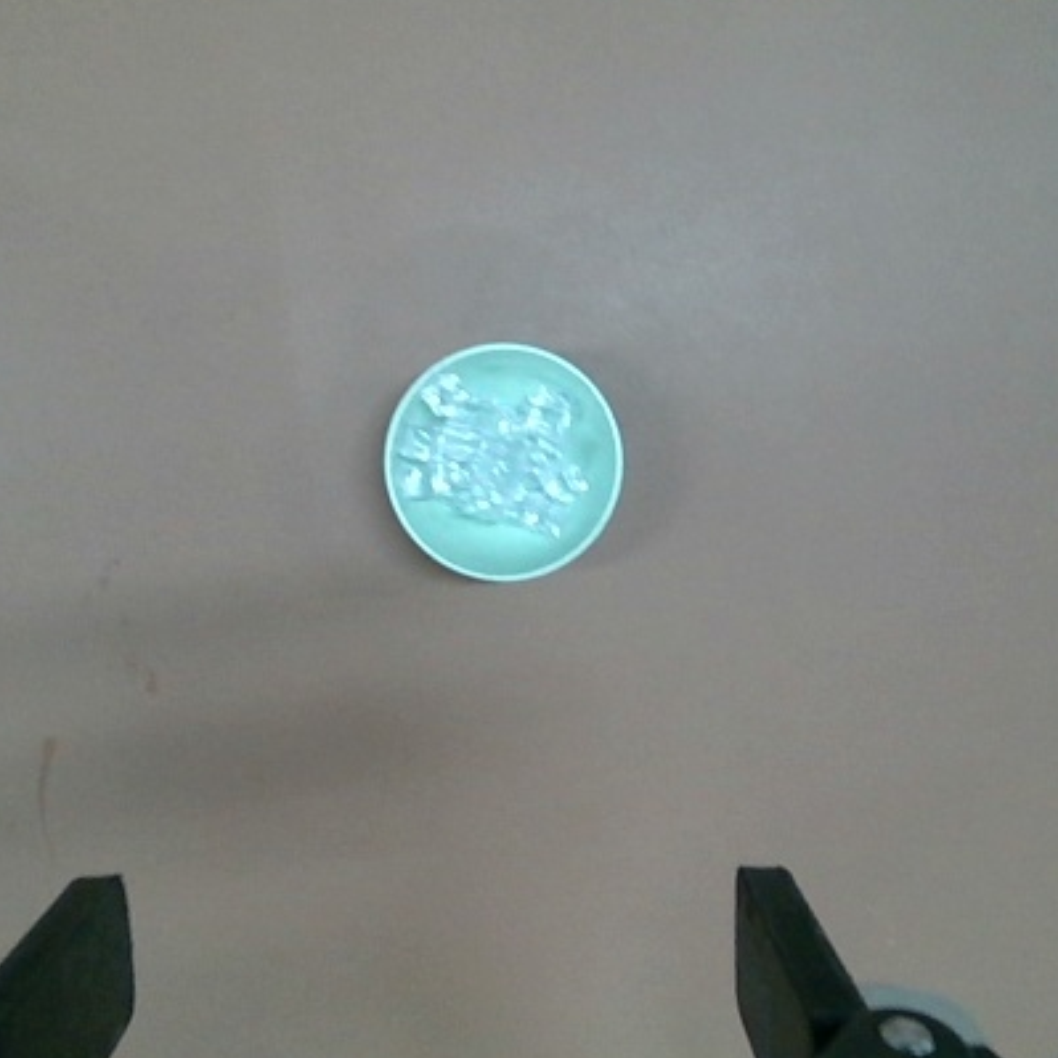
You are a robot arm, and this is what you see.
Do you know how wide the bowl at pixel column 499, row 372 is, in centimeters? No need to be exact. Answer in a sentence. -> From the image, the width of the bowl at pixel column 499, row 372 is estimated at 14 centimeters.
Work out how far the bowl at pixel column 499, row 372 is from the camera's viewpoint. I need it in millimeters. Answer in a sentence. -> The distance from the camera to the bowl at pixel column 499, row 372 is 611 millimeters.
